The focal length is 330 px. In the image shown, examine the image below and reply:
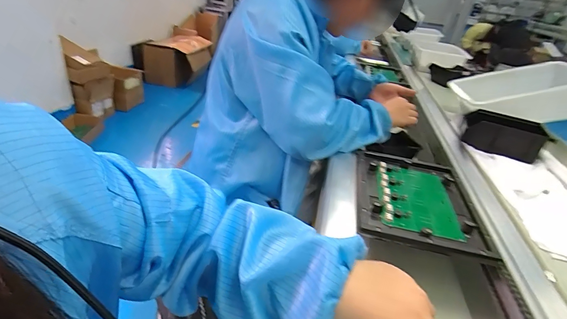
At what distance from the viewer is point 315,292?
0.253m

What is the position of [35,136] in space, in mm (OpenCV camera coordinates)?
(-155, -15, 206)

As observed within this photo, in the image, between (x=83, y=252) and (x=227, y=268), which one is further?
(x=227, y=268)

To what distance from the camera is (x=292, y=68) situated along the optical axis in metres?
0.595

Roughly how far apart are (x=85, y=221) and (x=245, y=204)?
0.135 m

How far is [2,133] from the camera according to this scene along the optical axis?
0.621 ft

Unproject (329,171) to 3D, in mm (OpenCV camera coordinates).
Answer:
(81, 21, 580)

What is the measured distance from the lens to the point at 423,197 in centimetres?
56.3

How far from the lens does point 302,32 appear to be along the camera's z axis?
23.77 inches

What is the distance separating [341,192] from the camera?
1.797ft

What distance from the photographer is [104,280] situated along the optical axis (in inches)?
10.30

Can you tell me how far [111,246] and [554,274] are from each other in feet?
1.705

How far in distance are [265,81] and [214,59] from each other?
0.488 feet

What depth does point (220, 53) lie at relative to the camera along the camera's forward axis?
0.685m

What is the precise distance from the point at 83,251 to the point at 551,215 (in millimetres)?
687

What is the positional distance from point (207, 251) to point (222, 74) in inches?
19.04

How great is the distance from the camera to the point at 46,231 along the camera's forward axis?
0.202 m

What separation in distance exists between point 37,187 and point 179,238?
0.139m

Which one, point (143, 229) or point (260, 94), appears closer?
point (143, 229)

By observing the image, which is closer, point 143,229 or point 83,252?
point 83,252

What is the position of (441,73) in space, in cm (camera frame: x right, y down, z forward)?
(58.9, -31.9, 122.3)

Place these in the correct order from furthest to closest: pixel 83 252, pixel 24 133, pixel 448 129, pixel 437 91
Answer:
pixel 437 91 > pixel 448 129 > pixel 83 252 > pixel 24 133

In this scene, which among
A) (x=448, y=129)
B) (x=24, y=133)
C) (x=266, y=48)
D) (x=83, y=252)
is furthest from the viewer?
(x=448, y=129)
